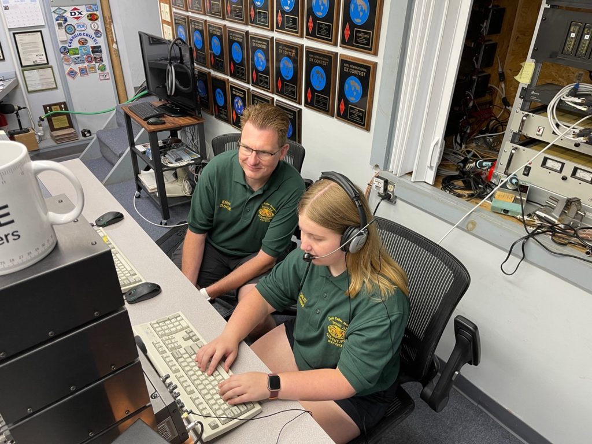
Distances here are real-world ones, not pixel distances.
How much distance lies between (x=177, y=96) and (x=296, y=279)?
83.1 inches

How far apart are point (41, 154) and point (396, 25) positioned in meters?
3.75

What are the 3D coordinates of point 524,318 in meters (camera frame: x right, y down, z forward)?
(0.85, 0.36, 1.58)

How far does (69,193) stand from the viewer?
5.97 feet

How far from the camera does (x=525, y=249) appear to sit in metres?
1.48

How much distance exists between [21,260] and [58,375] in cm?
20

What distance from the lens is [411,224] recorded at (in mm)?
1882

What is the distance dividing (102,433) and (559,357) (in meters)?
1.50

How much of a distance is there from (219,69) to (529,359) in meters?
2.38

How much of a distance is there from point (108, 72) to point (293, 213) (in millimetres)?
3488

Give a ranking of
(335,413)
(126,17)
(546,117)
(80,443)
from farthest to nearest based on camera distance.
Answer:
(126,17) → (546,117) → (335,413) → (80,443)

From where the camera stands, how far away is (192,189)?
3188 millimetres

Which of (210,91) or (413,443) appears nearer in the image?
(413,443)

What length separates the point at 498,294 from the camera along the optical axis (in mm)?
1636

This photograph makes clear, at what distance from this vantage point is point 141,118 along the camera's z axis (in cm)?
287

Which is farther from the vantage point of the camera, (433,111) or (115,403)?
(433,111)

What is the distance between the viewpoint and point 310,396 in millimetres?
1039

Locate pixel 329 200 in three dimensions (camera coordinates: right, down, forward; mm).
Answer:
(86, -55, 1076)

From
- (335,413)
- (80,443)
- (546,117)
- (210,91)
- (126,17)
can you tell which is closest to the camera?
(80,443)

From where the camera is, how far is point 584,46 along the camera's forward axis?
4.22 ft

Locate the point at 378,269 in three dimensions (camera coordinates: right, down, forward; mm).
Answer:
(220, 126, 1129)

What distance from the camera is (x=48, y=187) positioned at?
5.99ft

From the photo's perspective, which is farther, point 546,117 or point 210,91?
point 210,91
